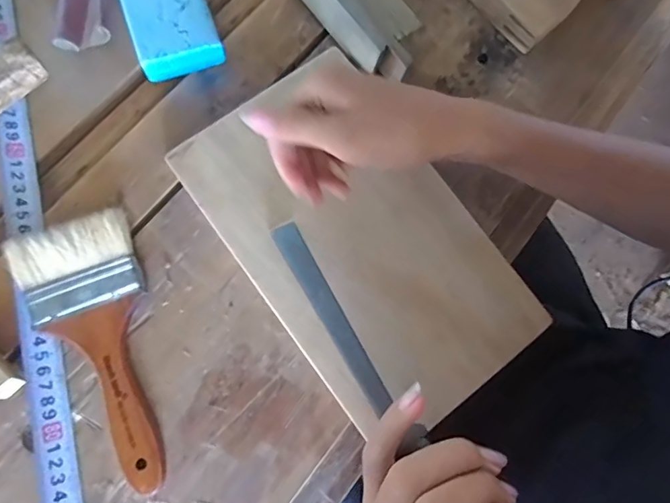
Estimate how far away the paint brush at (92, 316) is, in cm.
31.2
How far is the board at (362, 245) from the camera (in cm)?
33.6
